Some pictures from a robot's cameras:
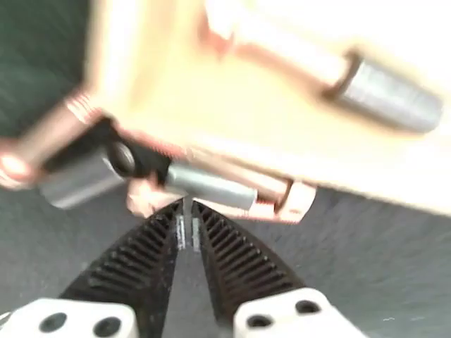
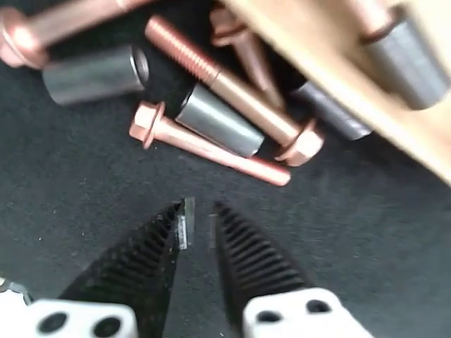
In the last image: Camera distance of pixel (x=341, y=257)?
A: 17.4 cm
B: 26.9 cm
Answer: A
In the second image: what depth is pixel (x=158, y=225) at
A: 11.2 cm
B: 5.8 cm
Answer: A
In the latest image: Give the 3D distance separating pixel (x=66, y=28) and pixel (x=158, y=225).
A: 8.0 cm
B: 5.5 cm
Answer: A
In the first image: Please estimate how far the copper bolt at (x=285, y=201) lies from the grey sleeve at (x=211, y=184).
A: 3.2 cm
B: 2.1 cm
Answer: A
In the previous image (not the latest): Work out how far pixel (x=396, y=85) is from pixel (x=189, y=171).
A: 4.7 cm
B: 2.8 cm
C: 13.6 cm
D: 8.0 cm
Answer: D
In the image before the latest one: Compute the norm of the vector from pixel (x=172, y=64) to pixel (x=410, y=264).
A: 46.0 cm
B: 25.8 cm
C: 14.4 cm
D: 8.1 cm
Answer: C
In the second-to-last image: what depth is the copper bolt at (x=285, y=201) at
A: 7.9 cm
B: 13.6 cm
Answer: B
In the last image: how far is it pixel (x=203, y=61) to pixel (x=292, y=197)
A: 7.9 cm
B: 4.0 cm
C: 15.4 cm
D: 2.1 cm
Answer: A
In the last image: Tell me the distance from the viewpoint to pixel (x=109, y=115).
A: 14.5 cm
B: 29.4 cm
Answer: A
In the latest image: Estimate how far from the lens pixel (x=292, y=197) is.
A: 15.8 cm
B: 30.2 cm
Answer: A
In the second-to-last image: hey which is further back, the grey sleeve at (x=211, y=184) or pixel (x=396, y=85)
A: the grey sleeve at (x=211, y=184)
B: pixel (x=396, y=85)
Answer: A
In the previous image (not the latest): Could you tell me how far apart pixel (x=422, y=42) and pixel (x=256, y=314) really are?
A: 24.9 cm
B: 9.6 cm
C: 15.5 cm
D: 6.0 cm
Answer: B
